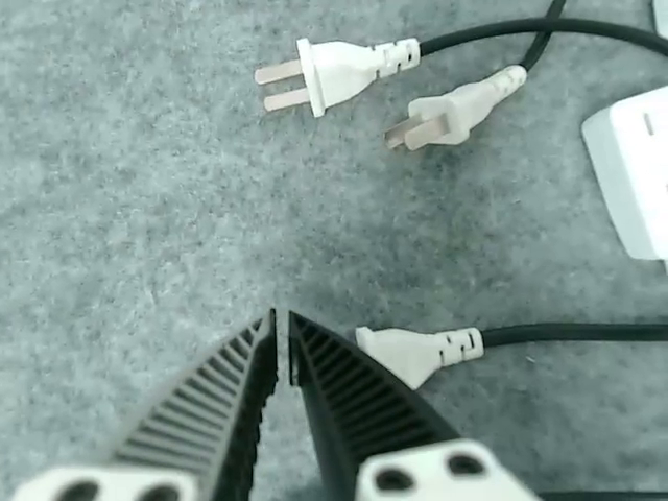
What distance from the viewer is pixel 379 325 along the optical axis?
154 mm

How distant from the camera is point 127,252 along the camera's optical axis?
164 mm

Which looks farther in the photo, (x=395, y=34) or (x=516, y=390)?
(x=395, y=34)

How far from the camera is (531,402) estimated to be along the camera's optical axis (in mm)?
148

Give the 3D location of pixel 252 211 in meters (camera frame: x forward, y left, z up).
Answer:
(0.163, 0.028, 0.013)

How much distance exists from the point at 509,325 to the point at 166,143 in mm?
133

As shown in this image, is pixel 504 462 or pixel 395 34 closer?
pixel 504 462

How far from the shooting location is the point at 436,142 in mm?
149

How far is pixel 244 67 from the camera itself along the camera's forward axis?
171mm

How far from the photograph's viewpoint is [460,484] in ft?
0.230

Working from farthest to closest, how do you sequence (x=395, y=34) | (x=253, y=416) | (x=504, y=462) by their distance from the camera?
(x=395, y=34), (x=504, y=462), (x=253, y=416)

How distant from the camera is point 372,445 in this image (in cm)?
8.4

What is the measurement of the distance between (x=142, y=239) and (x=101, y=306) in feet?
0.086

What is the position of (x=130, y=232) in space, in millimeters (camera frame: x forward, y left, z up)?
(165, 70, 6)

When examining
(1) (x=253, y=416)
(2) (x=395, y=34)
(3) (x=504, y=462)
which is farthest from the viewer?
(2) (x=395, y=34)

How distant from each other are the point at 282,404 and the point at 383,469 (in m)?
0.085

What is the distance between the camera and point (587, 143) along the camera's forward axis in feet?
0.513

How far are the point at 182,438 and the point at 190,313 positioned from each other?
0.263 ft

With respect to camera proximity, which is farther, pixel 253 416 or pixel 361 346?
pixel 361 346

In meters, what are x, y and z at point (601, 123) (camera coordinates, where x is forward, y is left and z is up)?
(0.145, -0.082, 0.039)

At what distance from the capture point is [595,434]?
145 mm

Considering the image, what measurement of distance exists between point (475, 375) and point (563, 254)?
48mm

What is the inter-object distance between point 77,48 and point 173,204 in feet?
0.236
